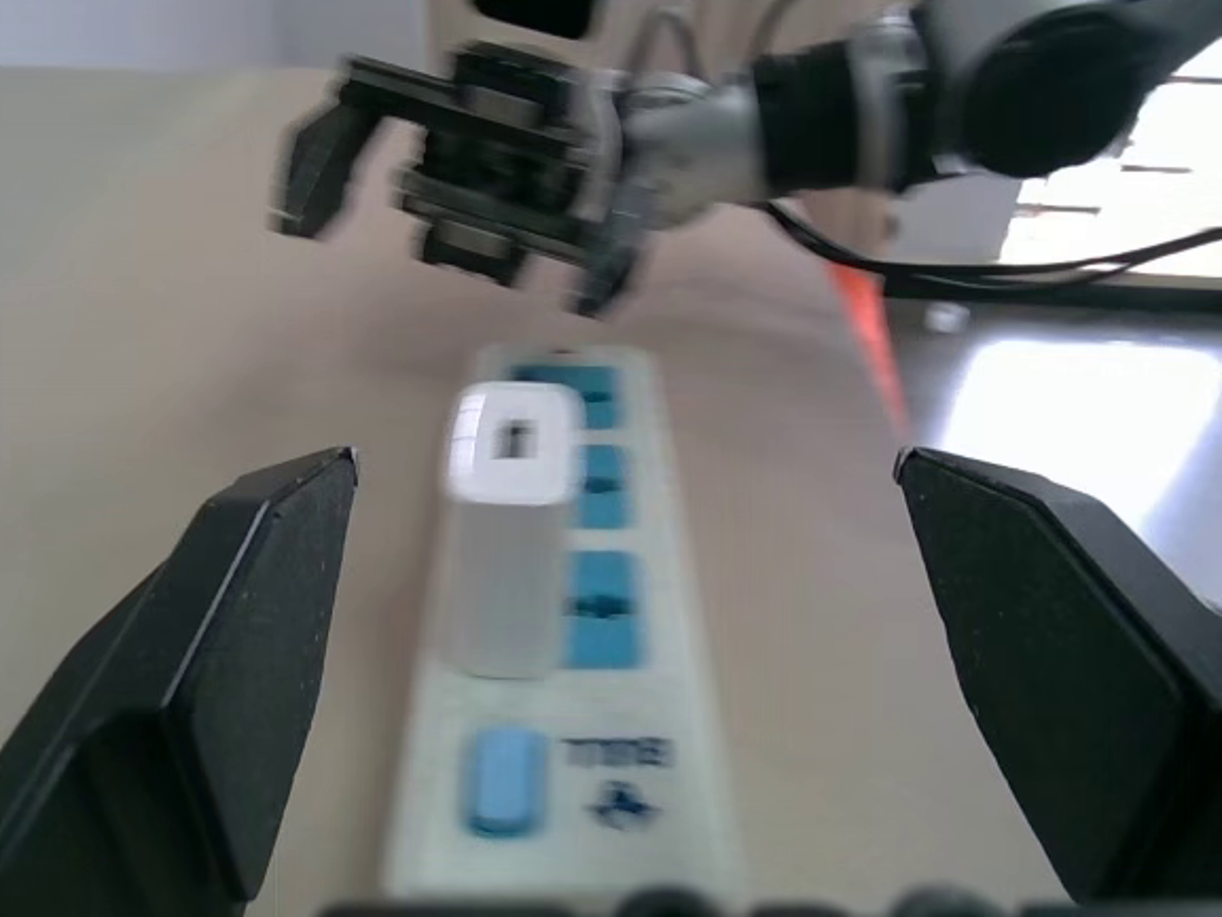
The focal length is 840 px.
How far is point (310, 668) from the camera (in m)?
0.09
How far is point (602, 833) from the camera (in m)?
0.14
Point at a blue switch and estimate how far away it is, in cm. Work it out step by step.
Pixel: (509, 757)
Opposite edges: (506, 725), (506, 837)
Apparent size = 837 − 725 = 112 px
Physical size ≈ 2.0 cm
Depth = focal length × physical size ÷ apparent size = 840 × 2.0 ÷ 112 = 15.0 cm
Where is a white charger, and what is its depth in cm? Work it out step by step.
Pixel: (513, 460)
Opposite edges: (505, 676), (515, 384)
Apparent size = √((515 − 505)² + (676 − 384)²) = 292 px
Physical size ≈ 5.7 cm
Depth = focal length × physical size ÷ apparent size = 840 × 5.7 ÷ 292 = 16.4 cm
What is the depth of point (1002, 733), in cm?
8.1
